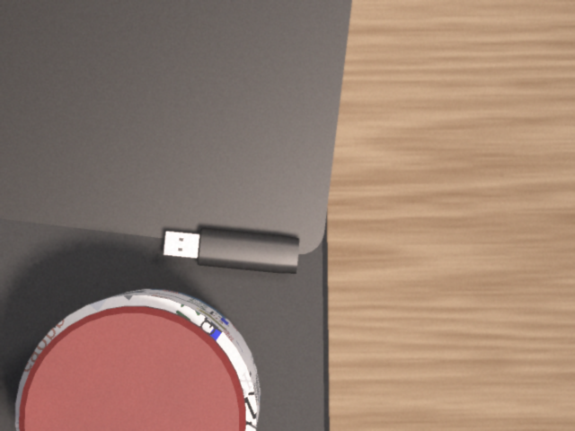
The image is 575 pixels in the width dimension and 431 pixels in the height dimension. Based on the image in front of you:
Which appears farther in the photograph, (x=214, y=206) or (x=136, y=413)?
(x=214, y=206)

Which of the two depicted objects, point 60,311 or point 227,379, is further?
point 60,311

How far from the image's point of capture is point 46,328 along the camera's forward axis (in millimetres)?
887

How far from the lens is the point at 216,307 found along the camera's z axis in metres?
0.887

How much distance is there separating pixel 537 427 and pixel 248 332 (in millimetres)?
883

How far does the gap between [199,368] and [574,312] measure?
3.302ft

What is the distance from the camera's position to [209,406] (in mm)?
764

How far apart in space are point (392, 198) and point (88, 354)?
99.2 centimetres

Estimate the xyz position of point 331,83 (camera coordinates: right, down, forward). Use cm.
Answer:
(1.6, -4.7, 88.7)

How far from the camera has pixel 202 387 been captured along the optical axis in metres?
0.764

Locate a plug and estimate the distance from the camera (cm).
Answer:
(236,250), 87.6 cm

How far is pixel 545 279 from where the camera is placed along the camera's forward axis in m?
1.745

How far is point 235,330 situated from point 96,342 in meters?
0.112

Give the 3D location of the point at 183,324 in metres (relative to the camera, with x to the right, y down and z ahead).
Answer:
(-0.032, 0.033, 0.764)

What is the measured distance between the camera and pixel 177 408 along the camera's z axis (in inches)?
30.06

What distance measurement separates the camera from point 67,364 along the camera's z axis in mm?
764

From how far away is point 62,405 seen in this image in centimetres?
76.4
